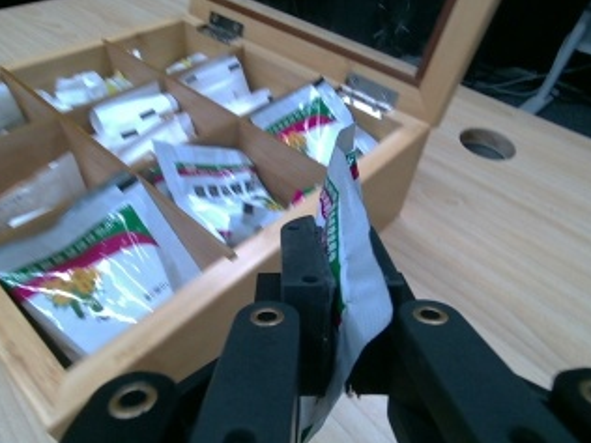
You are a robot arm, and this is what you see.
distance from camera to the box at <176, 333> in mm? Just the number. 140
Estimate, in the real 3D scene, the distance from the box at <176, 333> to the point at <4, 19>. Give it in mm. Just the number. 530
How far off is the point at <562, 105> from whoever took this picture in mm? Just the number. 1802
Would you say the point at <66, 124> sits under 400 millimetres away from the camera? yes
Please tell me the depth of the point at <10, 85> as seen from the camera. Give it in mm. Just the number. 244
